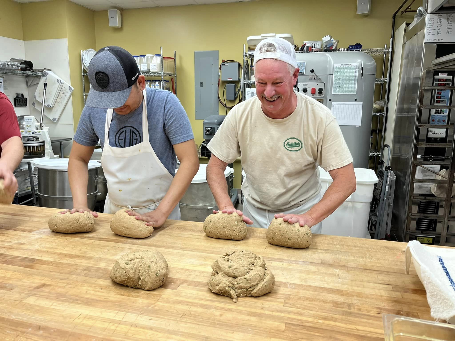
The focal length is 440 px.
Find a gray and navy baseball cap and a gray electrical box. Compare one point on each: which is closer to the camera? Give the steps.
Gray and navy baseball cap: pixel (111, 77), depth ≈ 174.1 cm
Gray electrical box: pixel (206, 83), depth ≈ 488.6 cm
Depths: 174.1 < 488.6
Closer: gray and navy baseball cap
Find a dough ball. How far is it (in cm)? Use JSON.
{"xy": [240, 275], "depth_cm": 148.2}
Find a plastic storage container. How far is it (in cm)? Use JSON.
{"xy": [351, 207], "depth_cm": 282.5}
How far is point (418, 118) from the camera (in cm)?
301.1
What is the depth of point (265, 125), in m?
1.971
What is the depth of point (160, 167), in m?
1.980
